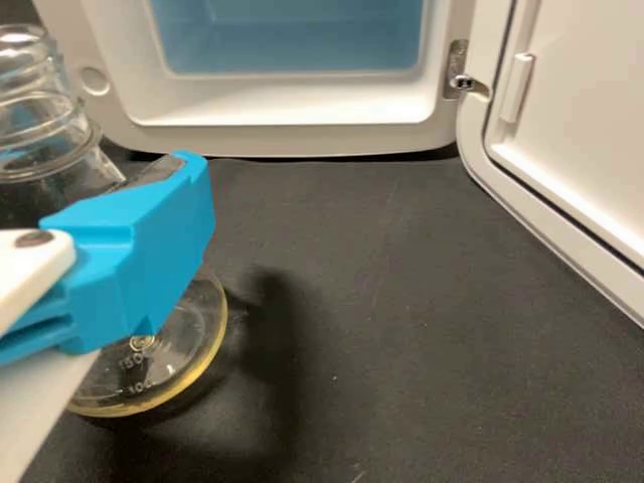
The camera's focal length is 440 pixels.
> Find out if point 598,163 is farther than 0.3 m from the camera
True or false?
False.
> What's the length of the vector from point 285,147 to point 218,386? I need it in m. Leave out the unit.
0.18
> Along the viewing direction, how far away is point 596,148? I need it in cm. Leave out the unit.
20
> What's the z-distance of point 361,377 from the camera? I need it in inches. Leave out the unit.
8
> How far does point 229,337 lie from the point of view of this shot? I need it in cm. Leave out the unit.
21
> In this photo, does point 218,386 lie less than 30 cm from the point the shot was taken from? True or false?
True.
